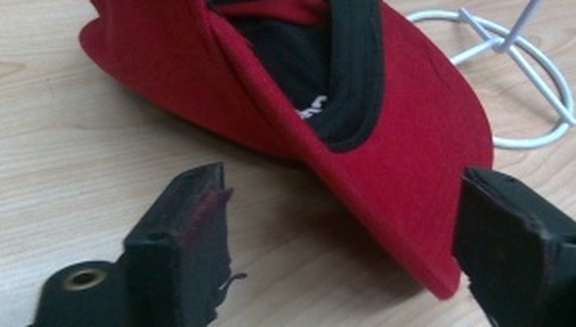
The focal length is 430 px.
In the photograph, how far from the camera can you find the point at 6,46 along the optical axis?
242mm

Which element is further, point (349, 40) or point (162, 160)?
point (349, 40)

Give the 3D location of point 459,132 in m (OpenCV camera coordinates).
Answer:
(0.096, -0.017, 0.240)

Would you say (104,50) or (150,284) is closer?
(150,284)

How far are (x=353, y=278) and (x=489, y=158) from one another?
4.27 inches

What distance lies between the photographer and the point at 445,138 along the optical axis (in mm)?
235

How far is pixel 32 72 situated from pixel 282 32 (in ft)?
0.44

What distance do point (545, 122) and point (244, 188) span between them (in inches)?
8.32

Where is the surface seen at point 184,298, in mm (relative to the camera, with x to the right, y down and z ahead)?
(-18, 23, 75)

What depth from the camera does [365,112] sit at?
22.7 centimetres

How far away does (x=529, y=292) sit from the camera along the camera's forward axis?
0.244ft

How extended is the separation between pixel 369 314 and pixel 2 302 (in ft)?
0.48

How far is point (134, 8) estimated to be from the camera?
0.16 m

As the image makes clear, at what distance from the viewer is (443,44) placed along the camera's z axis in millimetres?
324

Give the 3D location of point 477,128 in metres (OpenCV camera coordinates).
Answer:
(0.108, -0.020, 0.243)

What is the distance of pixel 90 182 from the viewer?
20.1 cm

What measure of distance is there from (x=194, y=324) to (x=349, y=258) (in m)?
0.13

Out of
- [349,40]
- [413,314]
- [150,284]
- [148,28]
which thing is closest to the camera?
[150,284]

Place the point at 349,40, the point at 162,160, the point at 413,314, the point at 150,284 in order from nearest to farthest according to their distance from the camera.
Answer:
the point at 150,284
the point at 413,314
the point at 162,160
the point at 349,40

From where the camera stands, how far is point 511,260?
0.08 m

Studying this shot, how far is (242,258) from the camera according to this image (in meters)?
0.19

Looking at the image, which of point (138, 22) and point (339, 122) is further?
point (339, 122)

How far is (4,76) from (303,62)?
0.16 meters
